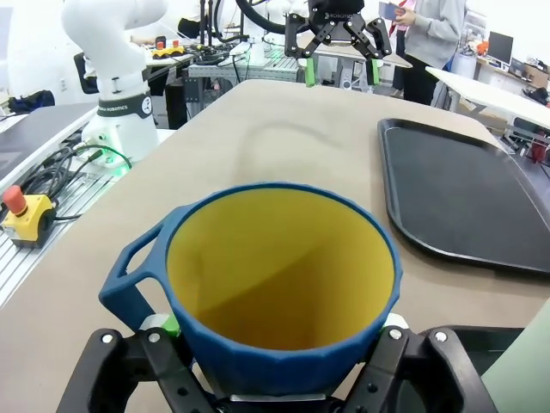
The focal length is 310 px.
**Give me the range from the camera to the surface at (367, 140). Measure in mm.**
Around 455 mm.

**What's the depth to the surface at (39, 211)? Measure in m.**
0.416 m from the camera.

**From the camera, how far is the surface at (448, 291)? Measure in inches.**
Looks like 9.1 in.

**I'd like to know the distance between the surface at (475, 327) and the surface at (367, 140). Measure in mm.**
I'd say 334 mm.

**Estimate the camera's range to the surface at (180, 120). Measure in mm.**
The depth is 2296 mm.

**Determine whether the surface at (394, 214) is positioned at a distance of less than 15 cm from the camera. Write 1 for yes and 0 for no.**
0

